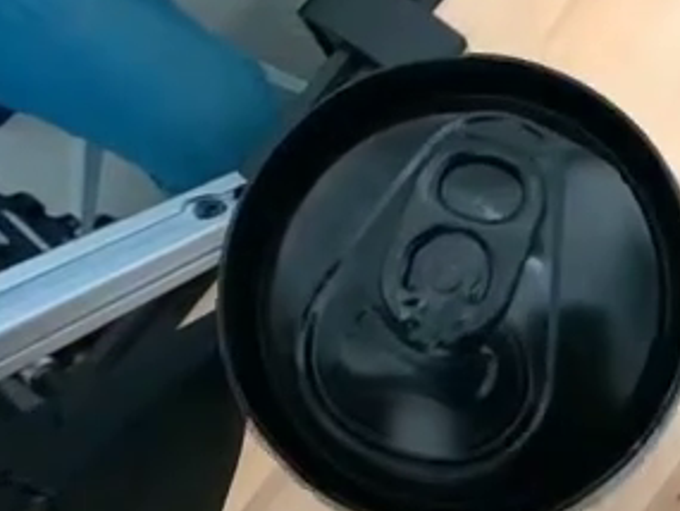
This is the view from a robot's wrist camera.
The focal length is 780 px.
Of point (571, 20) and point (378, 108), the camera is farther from point (571, 20).
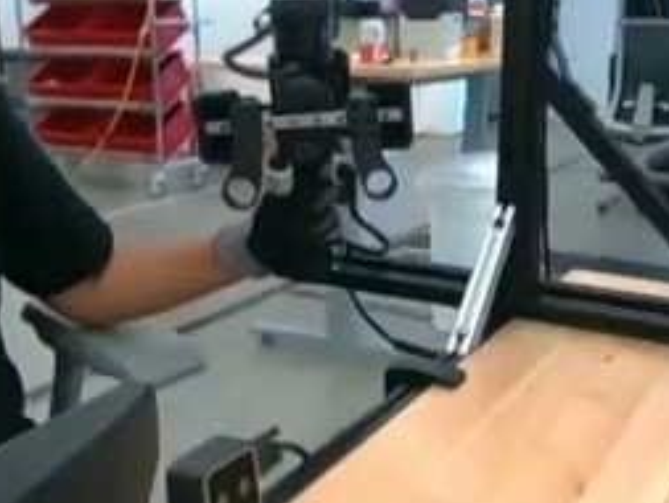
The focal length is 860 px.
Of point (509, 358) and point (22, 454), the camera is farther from point (509, 358).
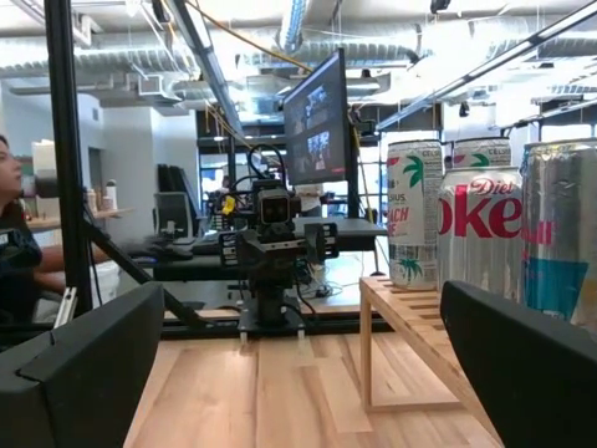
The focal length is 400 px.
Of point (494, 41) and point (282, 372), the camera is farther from point (494, 41).
